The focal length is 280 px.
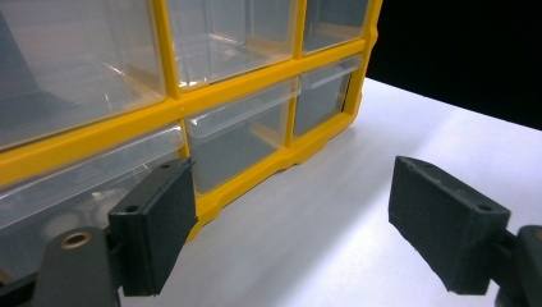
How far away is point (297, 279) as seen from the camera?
207 mm

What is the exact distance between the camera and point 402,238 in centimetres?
24.3

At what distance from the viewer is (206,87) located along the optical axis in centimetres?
19.0

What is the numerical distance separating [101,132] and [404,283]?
0.748 ft

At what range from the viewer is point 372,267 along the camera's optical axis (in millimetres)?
218

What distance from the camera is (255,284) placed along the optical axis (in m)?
0.20

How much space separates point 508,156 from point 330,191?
0.26m

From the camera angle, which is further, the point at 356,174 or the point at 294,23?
the point at 356,174

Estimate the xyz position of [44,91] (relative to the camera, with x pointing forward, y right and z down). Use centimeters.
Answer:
(12.5, -10.3, -2.8)

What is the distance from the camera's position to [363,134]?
1.242ft

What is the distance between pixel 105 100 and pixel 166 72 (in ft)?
0.12

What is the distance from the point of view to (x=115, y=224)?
0.07 m

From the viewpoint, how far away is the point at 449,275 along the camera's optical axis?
2.93 inches

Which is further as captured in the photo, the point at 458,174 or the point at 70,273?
the point at 458,174

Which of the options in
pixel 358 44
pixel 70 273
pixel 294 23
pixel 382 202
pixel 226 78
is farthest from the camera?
pixel 358 44

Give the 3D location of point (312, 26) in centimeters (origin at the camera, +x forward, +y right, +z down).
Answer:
(24.5, 3.7, -11.3)
